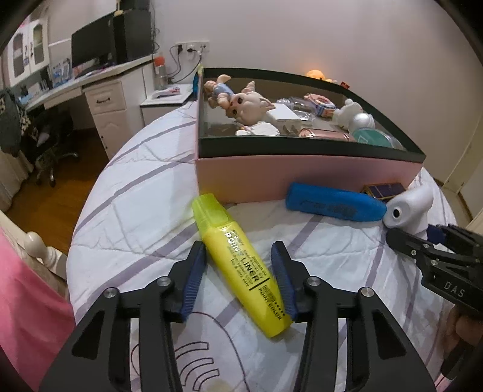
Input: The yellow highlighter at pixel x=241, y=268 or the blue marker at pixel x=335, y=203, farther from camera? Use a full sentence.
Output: Between the yellow highlighter at pixel x=241, y=268 and the blue marker at pixel x=335, y=203, the one lying at greater depth is the blue marker.
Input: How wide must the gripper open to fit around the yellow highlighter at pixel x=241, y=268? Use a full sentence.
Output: The span of the yellow highlighter at pixel x=241, y=268 from edge to edge is 2.4 centimetres.
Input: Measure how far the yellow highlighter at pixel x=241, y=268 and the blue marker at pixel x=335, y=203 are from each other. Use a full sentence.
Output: Going straight from the yellow highlighter at pixel x=241, y=268 to the blue marker at pixel x=335, y=203 covers 8.9 centimetres.
